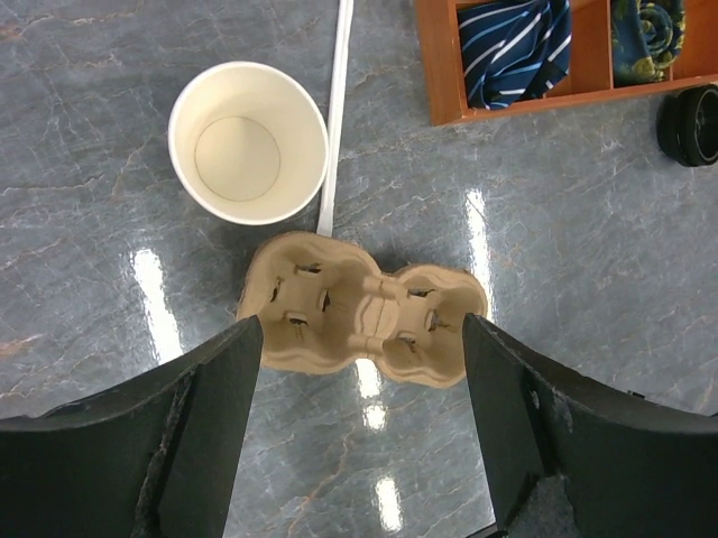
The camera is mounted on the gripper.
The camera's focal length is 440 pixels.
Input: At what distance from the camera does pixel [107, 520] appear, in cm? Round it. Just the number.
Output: 7
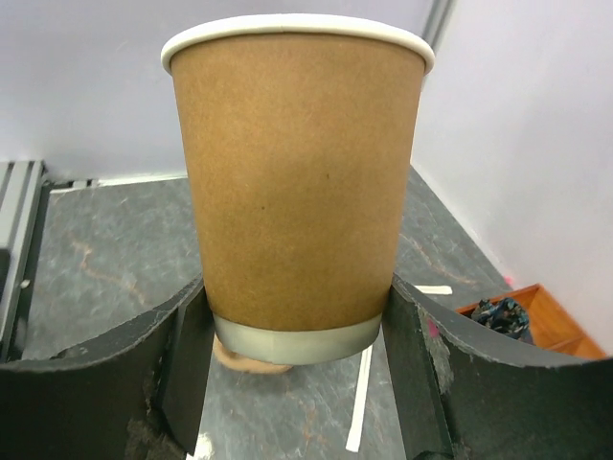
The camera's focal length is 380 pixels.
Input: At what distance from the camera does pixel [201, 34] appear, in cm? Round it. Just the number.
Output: 9
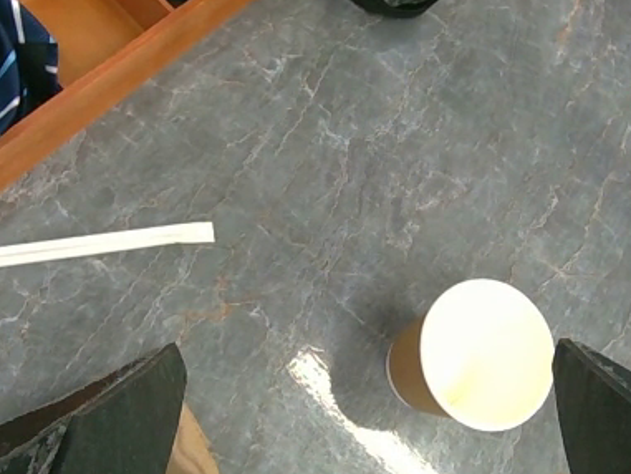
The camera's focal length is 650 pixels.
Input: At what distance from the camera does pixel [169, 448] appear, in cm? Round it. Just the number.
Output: 14
